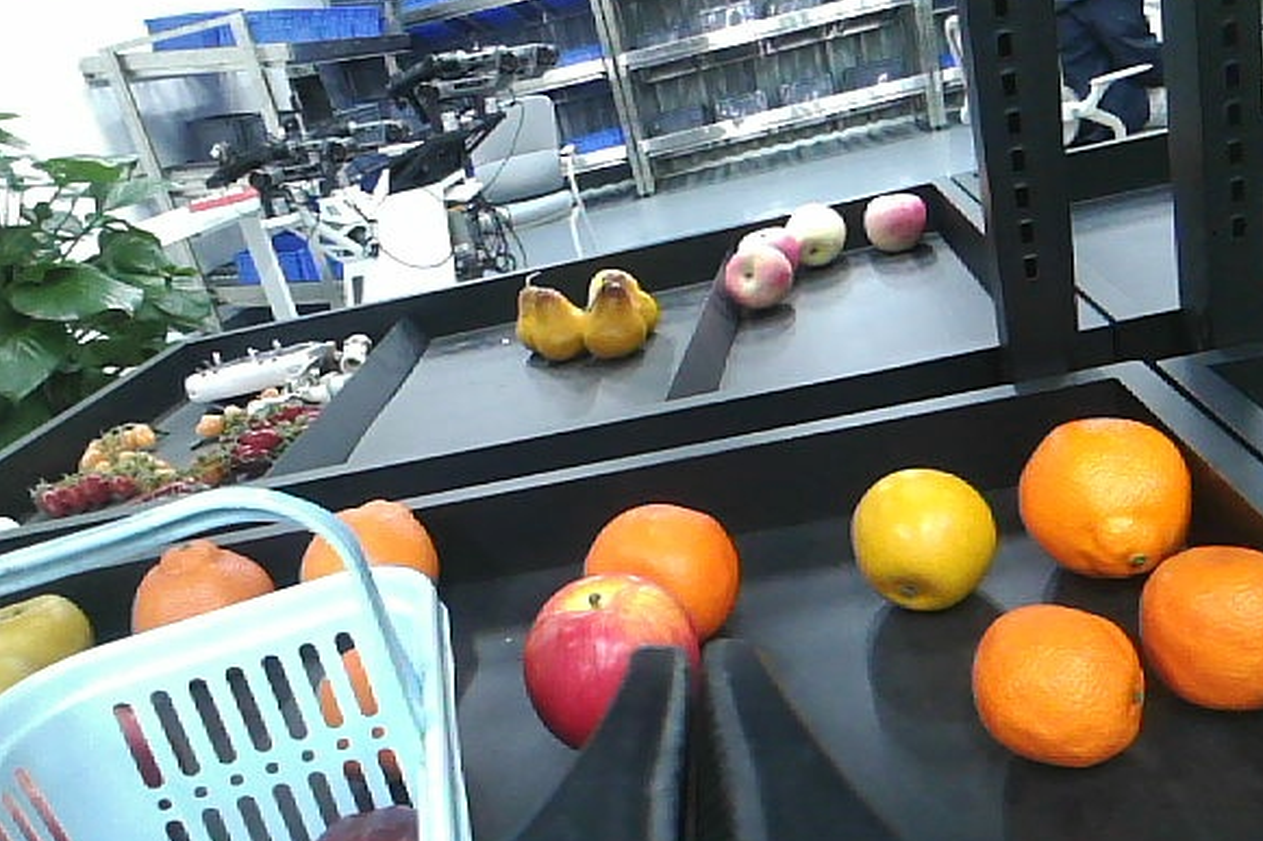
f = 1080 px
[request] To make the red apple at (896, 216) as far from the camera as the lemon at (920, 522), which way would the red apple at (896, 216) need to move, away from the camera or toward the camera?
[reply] toward the camera
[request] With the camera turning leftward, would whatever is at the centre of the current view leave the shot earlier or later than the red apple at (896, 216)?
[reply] later
